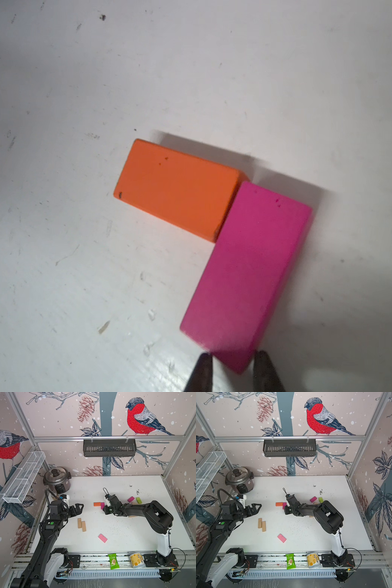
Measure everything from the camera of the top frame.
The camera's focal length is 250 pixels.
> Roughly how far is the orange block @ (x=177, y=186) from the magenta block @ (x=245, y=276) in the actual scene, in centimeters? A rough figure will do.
5 cm
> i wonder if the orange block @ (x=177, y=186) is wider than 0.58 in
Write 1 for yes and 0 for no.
1
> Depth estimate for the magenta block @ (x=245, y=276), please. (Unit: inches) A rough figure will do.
4 in
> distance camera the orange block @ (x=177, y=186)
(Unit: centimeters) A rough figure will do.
11 cm
